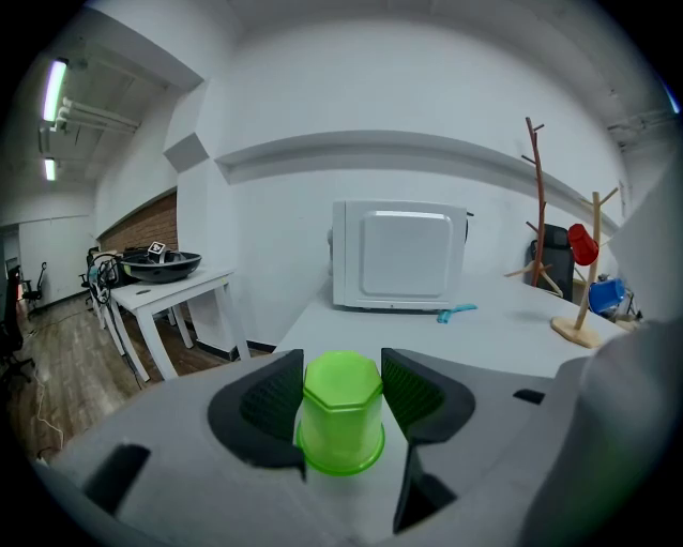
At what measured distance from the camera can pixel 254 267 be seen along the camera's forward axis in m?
1.07

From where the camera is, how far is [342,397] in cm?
7.6

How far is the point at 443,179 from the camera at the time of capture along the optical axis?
78.3cm

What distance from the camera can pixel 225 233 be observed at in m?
0.99

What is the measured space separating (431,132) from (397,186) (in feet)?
1.17

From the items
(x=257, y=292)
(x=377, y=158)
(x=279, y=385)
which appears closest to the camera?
(x=279, y=385)

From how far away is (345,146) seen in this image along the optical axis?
0.81 metres

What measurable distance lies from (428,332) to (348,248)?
23.9 centimetres

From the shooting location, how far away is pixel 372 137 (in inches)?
28.07

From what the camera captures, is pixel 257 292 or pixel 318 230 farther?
pixel 257 292

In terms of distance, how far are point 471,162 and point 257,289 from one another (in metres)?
1.69

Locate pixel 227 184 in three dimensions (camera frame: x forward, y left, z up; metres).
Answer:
(0.929, 0.818, 0.637)

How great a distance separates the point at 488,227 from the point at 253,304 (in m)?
1.74

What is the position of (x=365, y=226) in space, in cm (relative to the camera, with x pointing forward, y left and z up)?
(32.5, -5.0, 9.8)

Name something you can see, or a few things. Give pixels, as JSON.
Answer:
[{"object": "upturned green cup", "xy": [342, 426]}]

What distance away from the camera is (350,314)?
0.37 m

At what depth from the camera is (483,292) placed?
485 mm

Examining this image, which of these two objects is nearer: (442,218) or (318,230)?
(442,218)
